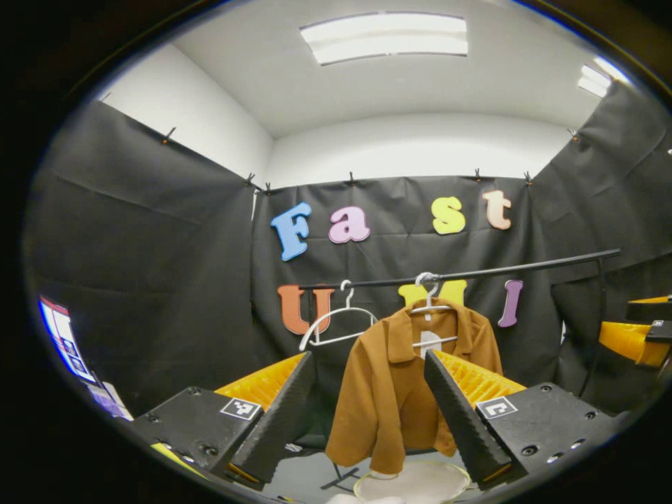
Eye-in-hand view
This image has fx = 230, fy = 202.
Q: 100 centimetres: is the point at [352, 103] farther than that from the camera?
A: Yes
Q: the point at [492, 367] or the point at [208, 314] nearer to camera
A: Closer: the point at [492, 367]
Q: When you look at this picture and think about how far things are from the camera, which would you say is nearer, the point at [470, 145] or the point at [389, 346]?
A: The point at [389, 346], by the look of it.
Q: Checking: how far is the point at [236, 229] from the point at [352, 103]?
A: That's roughly 169.9 centimetres.
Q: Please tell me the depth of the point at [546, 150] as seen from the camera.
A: Roughly 112.1 centimetres.
